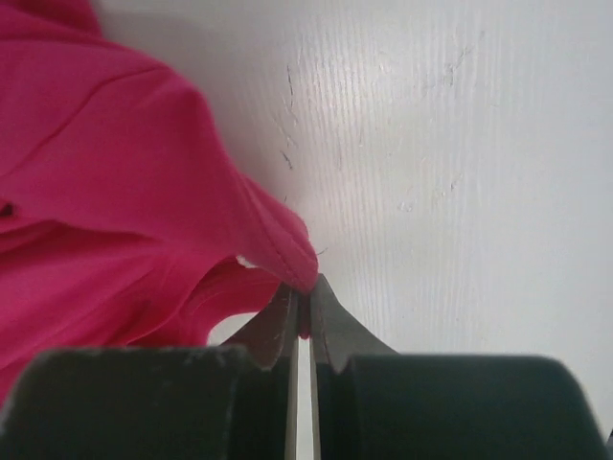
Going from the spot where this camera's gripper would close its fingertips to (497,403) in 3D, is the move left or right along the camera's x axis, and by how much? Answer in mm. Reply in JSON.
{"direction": "right", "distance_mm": 17}

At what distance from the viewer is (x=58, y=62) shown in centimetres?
15.7

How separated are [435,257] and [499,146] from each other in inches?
3.16

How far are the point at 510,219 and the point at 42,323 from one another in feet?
0.964

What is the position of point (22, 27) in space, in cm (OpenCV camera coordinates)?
(-11.7, -8.5, 15.2)

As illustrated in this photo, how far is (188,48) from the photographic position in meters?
0.173

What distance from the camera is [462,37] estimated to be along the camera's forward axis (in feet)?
0.600

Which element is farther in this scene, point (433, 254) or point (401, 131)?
point (433, 254)

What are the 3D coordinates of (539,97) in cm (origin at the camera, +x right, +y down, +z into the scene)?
(12.7, -7.5, 20.2)

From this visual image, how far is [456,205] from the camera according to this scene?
0.233 m

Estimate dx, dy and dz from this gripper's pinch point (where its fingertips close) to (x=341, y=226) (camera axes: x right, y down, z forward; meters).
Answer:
(0.022, -0.023, 0.083)

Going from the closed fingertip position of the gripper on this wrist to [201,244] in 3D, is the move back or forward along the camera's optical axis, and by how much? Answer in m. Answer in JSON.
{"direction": "forward", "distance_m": 0.040}

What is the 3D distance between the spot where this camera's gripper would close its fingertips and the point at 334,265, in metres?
0.100

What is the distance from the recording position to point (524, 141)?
21.5cm

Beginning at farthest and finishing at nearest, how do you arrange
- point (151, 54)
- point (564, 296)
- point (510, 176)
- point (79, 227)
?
point (564, 296) → point (510, 176) → point (79, 227) → point (151, 54)

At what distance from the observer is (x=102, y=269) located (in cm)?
20.2

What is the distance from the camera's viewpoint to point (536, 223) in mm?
247

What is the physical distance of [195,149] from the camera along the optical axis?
0.174 m

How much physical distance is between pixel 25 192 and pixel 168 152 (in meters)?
0.069

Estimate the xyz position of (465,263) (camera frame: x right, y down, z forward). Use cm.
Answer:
(11.0, 1.9, 25.8)

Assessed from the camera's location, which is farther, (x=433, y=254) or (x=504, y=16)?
(x=433, y=254)

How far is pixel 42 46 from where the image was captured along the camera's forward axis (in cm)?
15.5

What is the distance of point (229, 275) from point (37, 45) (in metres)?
0.141

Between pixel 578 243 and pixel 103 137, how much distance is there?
0.300m

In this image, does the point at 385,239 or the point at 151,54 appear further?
the point at 385,239

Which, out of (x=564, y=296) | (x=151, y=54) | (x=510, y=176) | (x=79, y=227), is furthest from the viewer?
(x=564, y=296)

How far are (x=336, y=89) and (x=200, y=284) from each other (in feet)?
0.440
